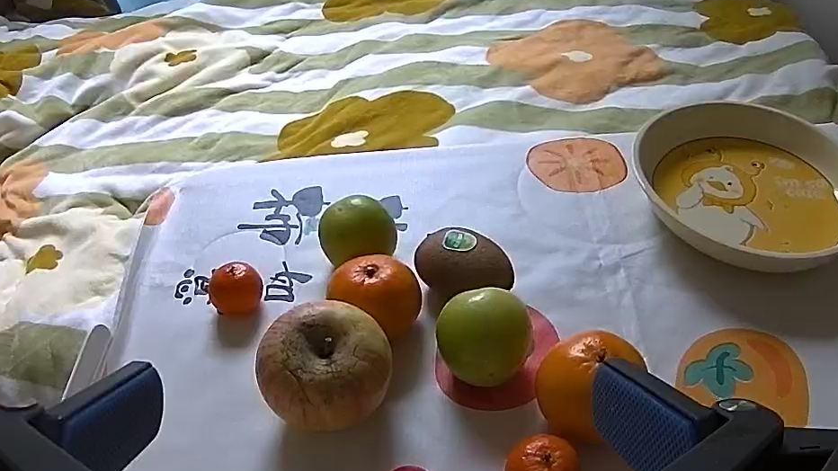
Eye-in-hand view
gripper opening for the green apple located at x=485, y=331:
52 millimetres
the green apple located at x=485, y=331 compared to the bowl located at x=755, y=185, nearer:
The green apple
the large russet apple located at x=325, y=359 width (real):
71 millimetres
